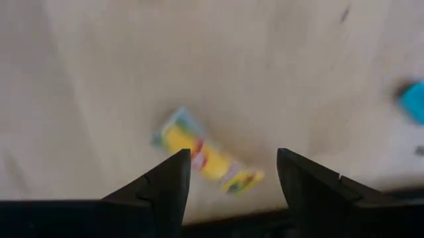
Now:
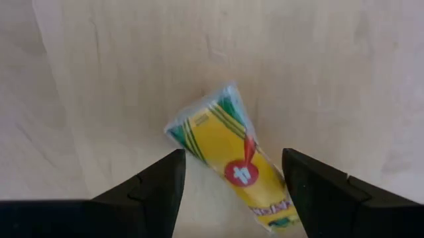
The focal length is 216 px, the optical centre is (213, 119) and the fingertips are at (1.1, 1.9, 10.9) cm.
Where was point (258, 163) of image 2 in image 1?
[207, 151]
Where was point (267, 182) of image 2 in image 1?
[216, 162]
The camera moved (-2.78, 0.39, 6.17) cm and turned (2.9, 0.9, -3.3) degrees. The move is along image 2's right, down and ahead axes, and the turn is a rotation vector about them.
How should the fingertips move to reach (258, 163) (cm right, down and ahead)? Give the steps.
Same point in image 1: (207, 151)
Lens distortion: small
Corrected for the turn = (207, 151) rotated by (-2.9, -0.9, 3.3) degrees = (201, 162)
Disparity in x = 201 − 258 = -57 px
Pixels from centre = 201 − 213 = -12 px
Depth = (focal length × move right − pixels from centre × move ahead) ÷ disparity = (216 × (-2.78) − (-12) × 6.17) ÷ (-57) = (-600.48 − (-74.04)) ÷ (-57) = -526.44 ÷ (-57) = 9.2 cm
Right of the camera = (x − centre x) × depth ÷ focal length = (258 − 213) × 9.2 ÷ 216 = 1.9 cm
Down from the camera = (y − centre y) × depth ÷ focal length = (163 − 119) × 9.2 ÷ 216 = 1.9 cm
From the fingertips = (right, down, depth) − fingertips = (1.9, 1.9, 9.2) − (1.1, 1.9, 10.9) = (0.8, 0.0, -1.7) cm
If I closed now, would that point be between the fingertips? yes
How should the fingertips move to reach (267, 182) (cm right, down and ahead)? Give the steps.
Same point in image 1: (216, 162)
Lens distortion: small
Corrected for the turn = (216, 162) rotated by (-2.9, -0.9, 3.3) degrees = (210, 173)
Disparity in x = 210 − 267 = -57 px
Pixels from centre = 210 − 213 = -3 px
Depth = (focal length × move right − pixels from centre × move ahead) ÷ disparity = (216 × (-2.78) − (-3) × 6.17) ÷ (-57) = (-600.48 − (-18.51)) ÷ (-57) = -581.97 ÷ (-57) = 10.2 cm
Right of the camera = (x − centre x) × depth ÷ focal length = (267 − 213) × 10.2 ÷ 216 = 2.5 cm
Down from the camera = (y − centre y) × depth ÷ focal length = (182 − 119) × 10.2 ÷ 216 = 3.0 cm
From the fingertips = (right, down, depth) − fingertips = (2.5, 3.0, 10.2) − (1.1, 1.9, 10.9) = (1.4, 1.1, -0.7) cm
If I closed now, would that point be between the fingertips? yes
